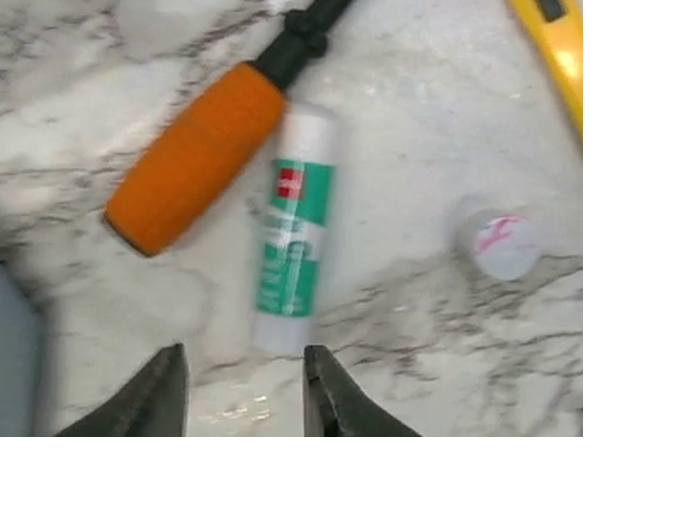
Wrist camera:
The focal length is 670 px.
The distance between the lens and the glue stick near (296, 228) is 204 millimeters.
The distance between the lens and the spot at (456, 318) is 223 millimeters.
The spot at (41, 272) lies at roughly 225 millimeters from the camera.
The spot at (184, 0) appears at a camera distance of 217 millimeters.
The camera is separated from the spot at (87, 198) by 223 millimeters.
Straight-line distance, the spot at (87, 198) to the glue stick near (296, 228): 73 millimeters.
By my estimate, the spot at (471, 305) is 223 millimeters from the camera.
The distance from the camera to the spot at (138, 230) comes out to 196 millimeters.
